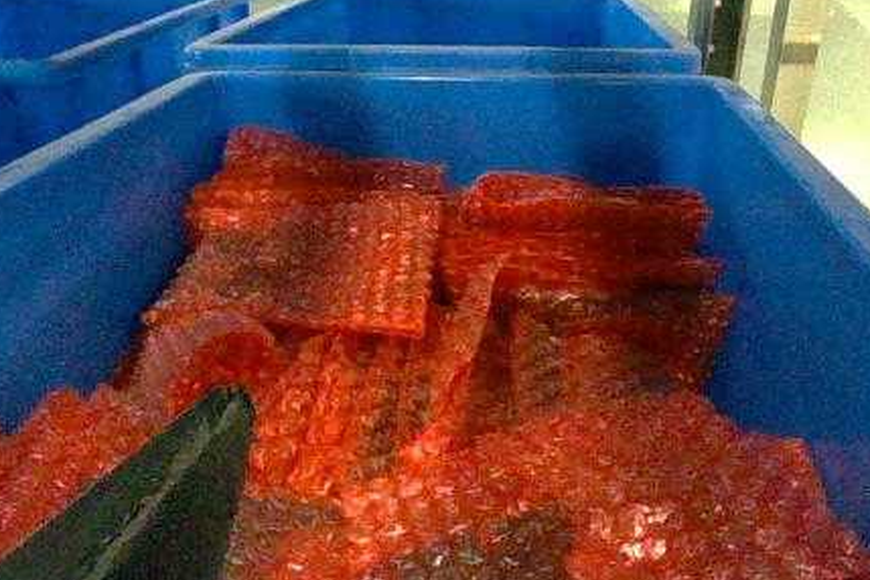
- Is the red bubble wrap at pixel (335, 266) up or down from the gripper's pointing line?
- It's down.
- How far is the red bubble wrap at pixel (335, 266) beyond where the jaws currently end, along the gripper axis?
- Around 26.7 cm forward.
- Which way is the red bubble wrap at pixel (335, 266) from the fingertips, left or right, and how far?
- About 9.6 cm left, I think.
